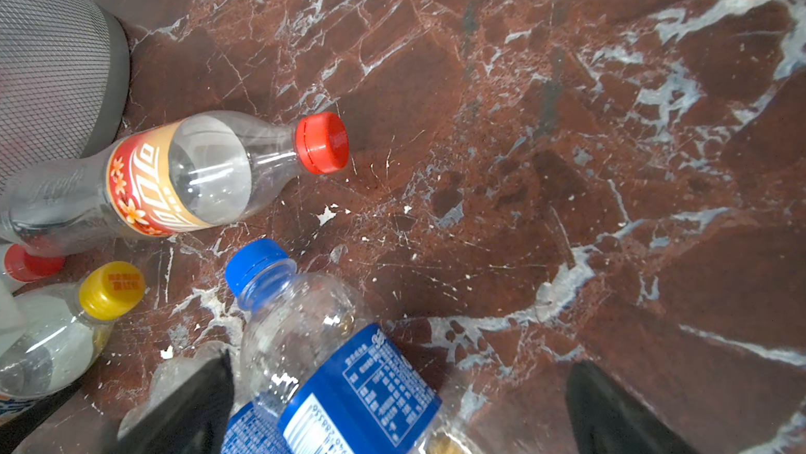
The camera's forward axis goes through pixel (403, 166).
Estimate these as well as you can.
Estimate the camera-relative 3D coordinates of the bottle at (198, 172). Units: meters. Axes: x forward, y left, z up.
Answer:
[0.176, 0.099, 0.002]
